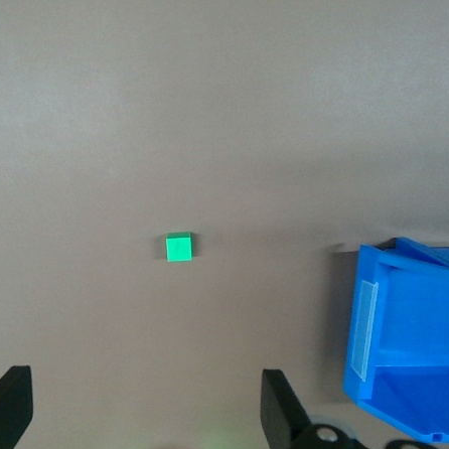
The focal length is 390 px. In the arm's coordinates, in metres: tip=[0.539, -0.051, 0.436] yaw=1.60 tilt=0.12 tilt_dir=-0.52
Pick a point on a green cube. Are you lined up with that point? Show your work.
Green cube: at (177, 242)
Spot straight below the gripper: (183, 235)
Error right in the picture ≈ -0.007 m
Error up in the picture ≈ -0.009 m
Picture right, in the arm's axes = (cos(yaw), sin(yaw)) = (cos(1.60), sin(1.60)) = (-0.029, 1.000)
Picture up, in the arm's axes = (-sin(yaw), cos(yaw)) = (-1.000, -0.029)
Move = error right * picture right + error up * picture up = -0.007 * (-0.029, 1.000) + (-0.009) * (-1.000, -0.029) = (0.009, -0.007) m
Target = tip + move = (0.539, -0.051) + (0.009, -0.007) = (0.548, -0.058) m
Distance to move = sqrt(0.009^2 + (-0.007)^2) = 0.011 m
Lined up (within 0.02 m)? 0.011 < 0.02, so yes
